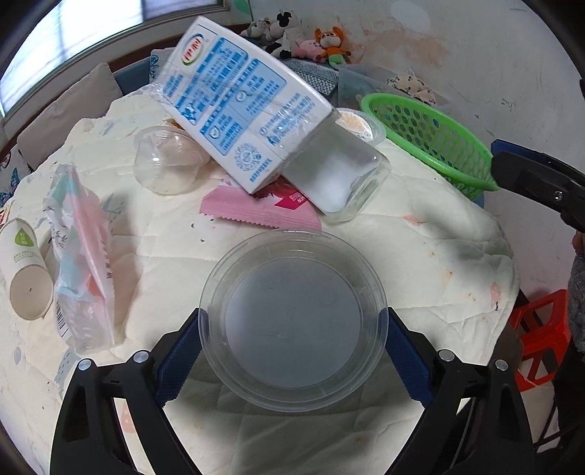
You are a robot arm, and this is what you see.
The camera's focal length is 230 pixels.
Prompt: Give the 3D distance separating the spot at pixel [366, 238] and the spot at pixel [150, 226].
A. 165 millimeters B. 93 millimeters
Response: A

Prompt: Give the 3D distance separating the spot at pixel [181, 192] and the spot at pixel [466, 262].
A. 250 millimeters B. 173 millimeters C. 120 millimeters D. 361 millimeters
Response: A

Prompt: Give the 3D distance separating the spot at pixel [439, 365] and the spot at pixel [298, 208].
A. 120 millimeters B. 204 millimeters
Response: A

